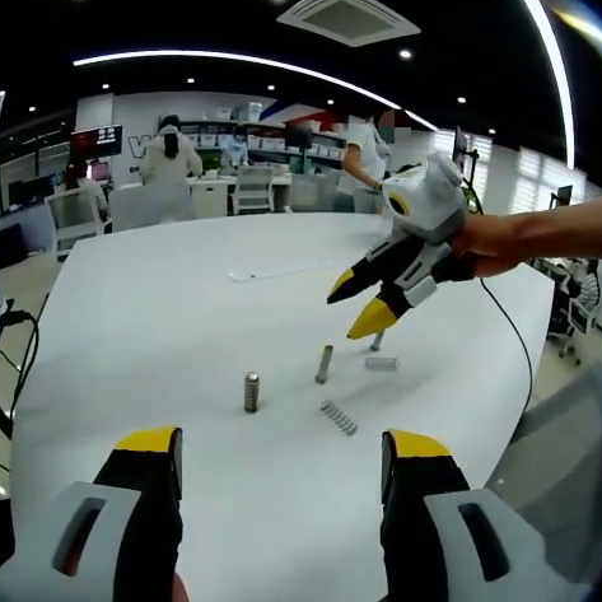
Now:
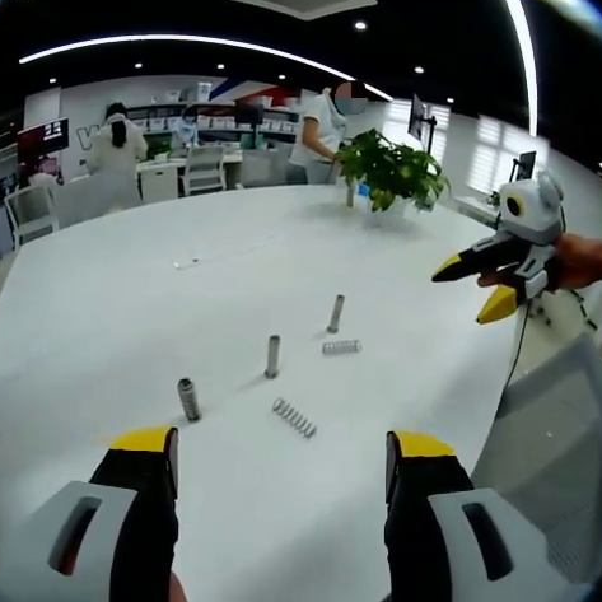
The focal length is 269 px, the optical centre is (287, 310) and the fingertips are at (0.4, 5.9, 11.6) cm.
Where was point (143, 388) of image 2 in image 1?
[203, 381]
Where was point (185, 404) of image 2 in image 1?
[247, 396]
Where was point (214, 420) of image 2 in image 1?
[268, 413]
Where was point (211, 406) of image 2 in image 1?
[268, 401]
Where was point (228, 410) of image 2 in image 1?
[281, 406]
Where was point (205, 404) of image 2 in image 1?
[263, 398]
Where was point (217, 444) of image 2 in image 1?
[268, 436]
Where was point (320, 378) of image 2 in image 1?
[362, 387]
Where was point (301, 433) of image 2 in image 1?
[344, 431]
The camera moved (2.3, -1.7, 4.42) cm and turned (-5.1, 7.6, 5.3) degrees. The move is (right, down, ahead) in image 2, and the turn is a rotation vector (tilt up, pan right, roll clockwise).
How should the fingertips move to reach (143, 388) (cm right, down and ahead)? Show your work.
Same point in image 1: (203, 381)
Lens distortion: too large to triangulate
Depth ≈ 27.0 cm
Right of the camera ≈ -16.7 cm
Down from the camera ≈ 9.1 cm
Offset = (right, down, depth) − fingertips = (-16.7, 9.1, 27.0) − (0.4, 5.9, 11.6) = (-17.1, 3.2, 15.4) cm
Would the fingertips close on that exact spot? no
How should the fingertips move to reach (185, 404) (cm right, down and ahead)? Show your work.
Same point in image 1: (247, 396)
Lens distortion: too large to triangulate
Depth ≈ 22.8 cm
Right of the camera ≈ -9.5 cm
Down from the camera ≈ 8.8 cm
Offset = (right, down, depth) − fingertips = (-9.5, 8.8, 22.8) − (0.4, 5.9, 11.6) = (-9.9, 2.9, 11.2) cm
Would the fingertips close on that exact spot? no
